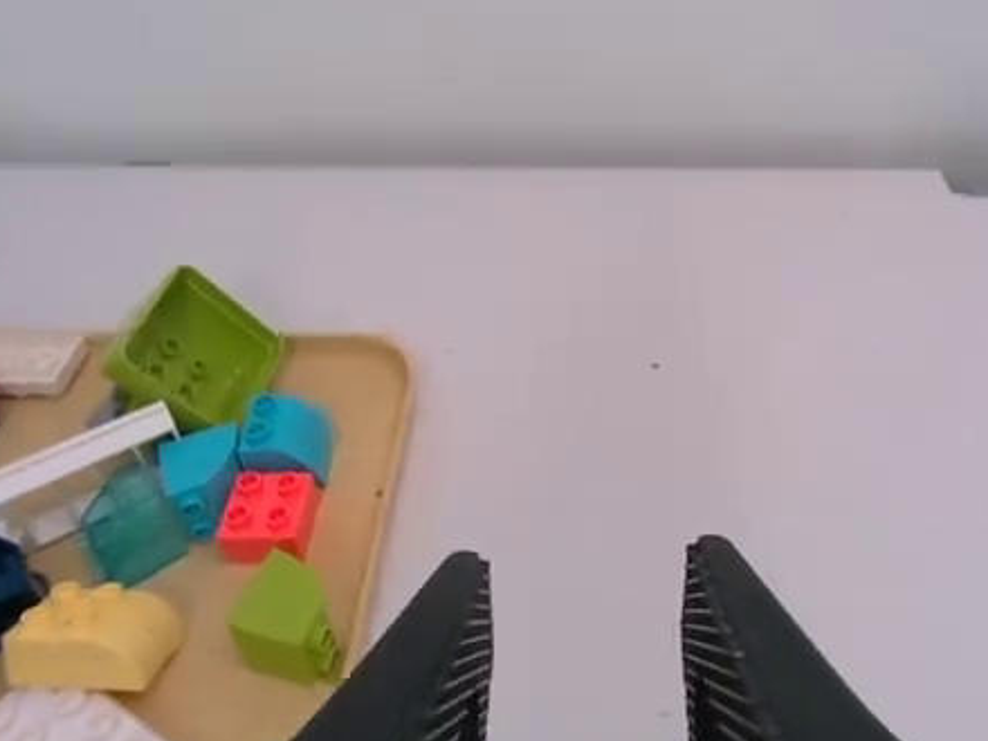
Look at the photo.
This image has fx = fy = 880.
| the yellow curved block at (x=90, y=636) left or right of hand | Left |
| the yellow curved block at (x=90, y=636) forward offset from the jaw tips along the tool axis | 5.6 in |
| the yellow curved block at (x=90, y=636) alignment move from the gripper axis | Left 6.7 in and down 6.7 in |
